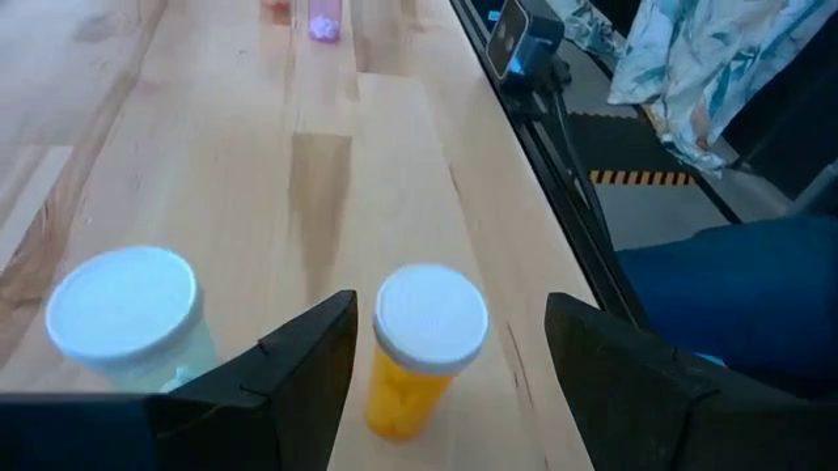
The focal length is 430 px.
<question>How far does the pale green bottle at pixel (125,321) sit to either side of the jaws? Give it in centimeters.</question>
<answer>left 6.9 centimeters</answer>
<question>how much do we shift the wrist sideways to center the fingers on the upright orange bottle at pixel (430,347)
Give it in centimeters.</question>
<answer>left 0.8 centimeters</answer>
